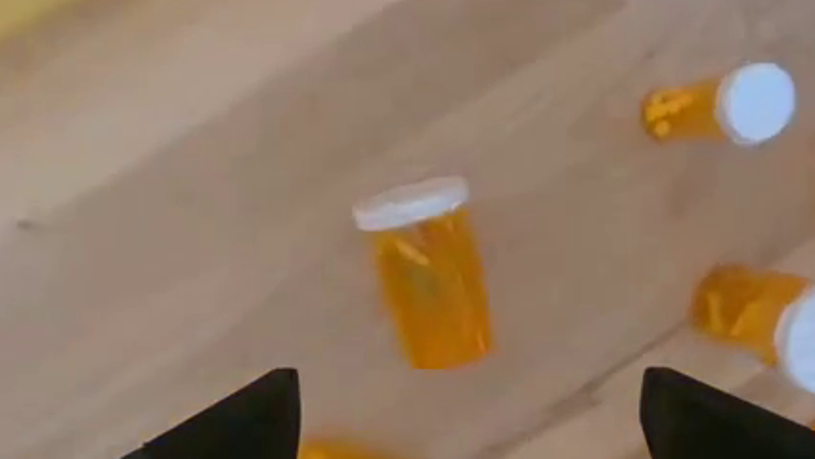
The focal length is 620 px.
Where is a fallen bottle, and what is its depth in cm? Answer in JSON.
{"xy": [427, 278], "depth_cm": 23.2}
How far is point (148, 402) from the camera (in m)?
0.261
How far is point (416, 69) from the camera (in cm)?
25.1
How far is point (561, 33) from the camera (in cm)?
25.7
